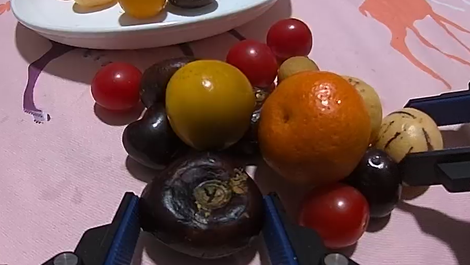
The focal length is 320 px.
Operator: Compared to the dark purple fruit at (x=203, y=205), does the cherry tomato at (x=335, y=210) lie to the left or the right in this wrist-camera image? Return JSON.
Robot: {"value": "right"}
Operator: Based on the photo, is the dark purple fruit at (x=203, y=205) too wide to grip with fingers that open to 3 in? Return JSON.
Robot: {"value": false}
